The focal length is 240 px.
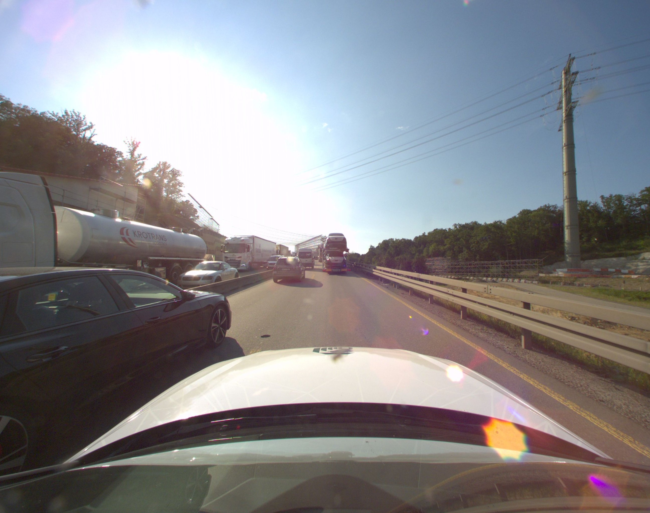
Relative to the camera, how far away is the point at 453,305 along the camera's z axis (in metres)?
7.60

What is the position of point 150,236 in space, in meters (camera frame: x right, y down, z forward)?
(-8.77, -0.91, 11.91)

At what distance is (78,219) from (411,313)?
11.6 m

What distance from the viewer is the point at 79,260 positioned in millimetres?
8854

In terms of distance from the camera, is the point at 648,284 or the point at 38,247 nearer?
the point at 38,247

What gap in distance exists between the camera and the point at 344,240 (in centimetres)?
2117

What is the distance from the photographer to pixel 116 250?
10125mm

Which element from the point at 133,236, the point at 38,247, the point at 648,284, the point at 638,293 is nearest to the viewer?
the point at 38,247

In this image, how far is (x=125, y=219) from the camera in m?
11.5

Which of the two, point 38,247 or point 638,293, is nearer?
point 38,247

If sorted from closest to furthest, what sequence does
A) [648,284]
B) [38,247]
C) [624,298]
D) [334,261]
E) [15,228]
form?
[15,228], [38,247], [334,261], [624,298], [648,284]

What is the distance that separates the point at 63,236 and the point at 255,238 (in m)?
20.2

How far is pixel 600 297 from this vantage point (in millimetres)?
52259

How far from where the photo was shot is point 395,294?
962cm

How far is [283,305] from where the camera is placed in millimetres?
7642

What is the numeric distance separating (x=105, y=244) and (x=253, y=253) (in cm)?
1842

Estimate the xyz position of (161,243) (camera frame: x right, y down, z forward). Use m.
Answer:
(-8.73, -0.59, 12.65)

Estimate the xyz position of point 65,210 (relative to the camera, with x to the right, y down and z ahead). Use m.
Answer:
(-9.29, -1.55, 8.57)

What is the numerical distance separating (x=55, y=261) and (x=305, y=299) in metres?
7.84

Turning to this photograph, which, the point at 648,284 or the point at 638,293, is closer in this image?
the point at 638,293

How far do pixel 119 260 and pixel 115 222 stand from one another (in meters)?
1.66

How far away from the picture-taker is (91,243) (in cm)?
892

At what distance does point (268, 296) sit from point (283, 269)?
506 cm
